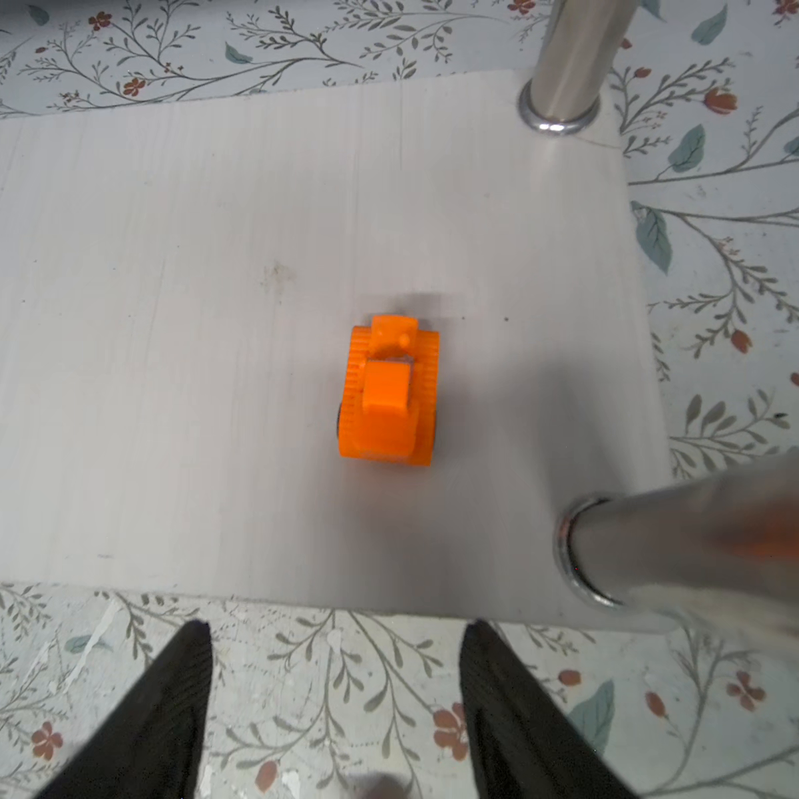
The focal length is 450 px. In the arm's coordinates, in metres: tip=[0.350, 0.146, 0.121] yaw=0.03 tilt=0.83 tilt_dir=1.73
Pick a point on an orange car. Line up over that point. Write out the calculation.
Orange car: at (393, 359)
Spot straight below the gripper: (354, 620)
Gap right in the picture ~ 0.016 m
Gap up in the picture ~ 0.068 m
Picture right, in the arm's axes = (cos(yaw), sin(yaw)) = (cos(0.03), sin(0.03)) = (1.000, 0.030)
Picture up, in the arm's axes = (-sin(yaw), cos(yaw)) = (-0.030, 1.000)
Move = gap right * picture right + gap up * picture up = 0.016 * (1.000, 0.030) + 0.068 * (-0.030, 1.000) = (0.014, 0.068) m
New position = tip + move = (0.350, 0.146) + (0.014, 0.068) = (0.364, 0.214) m
Distance to move = sqrt(0.014**2 + 0.068**2) = 0.069 m
Lined up before the move (within 0.02 m)? 0.069 >= 0.02, so no
